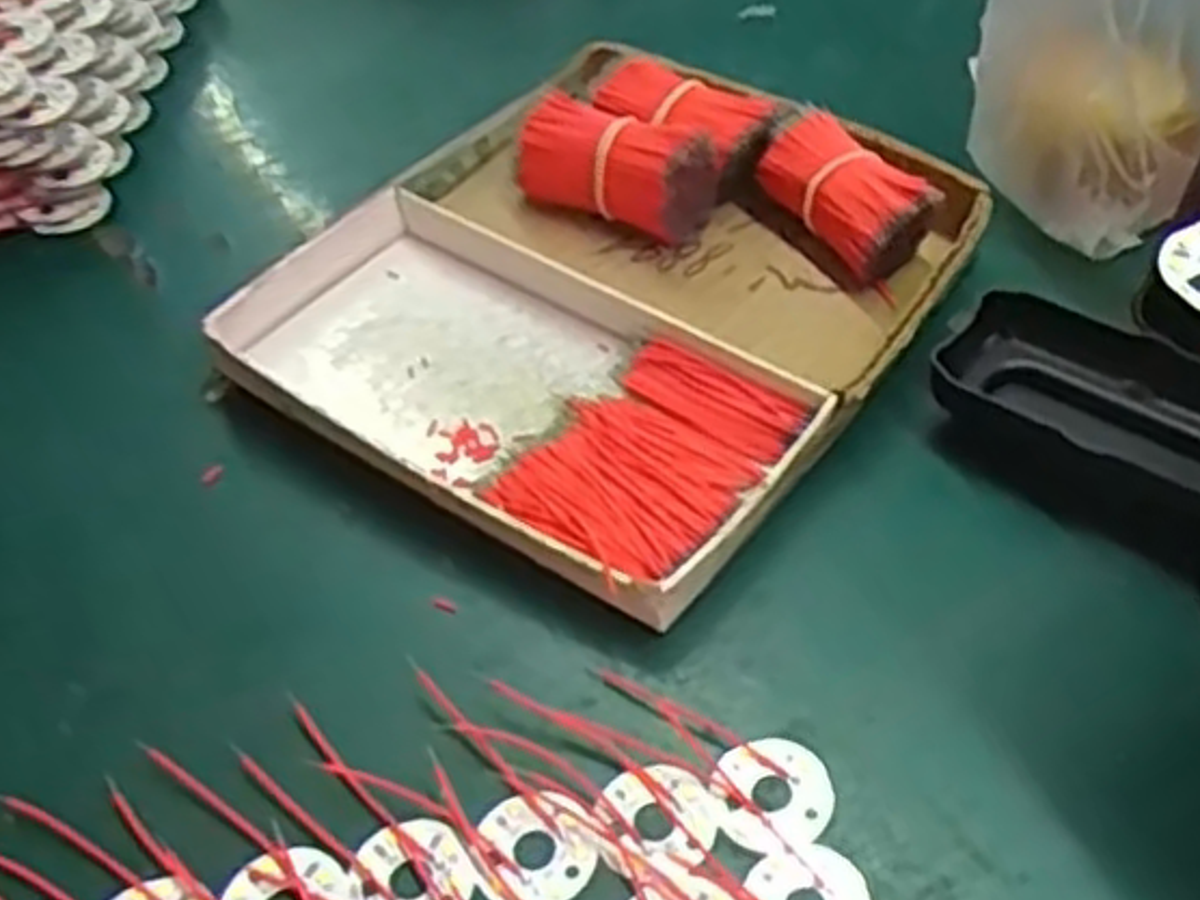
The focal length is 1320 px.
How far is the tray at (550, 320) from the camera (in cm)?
44.4
